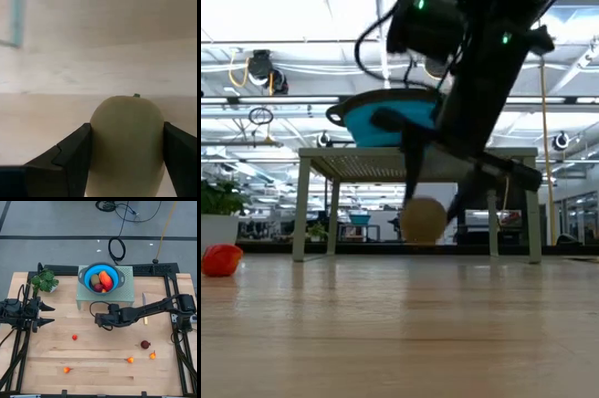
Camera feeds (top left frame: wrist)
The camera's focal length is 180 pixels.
Estimate the distance from the camera to the brown kiwi at (126, 139).
[A] 0.091 meters [B] 0.046 meters
[A] 0.091 meters

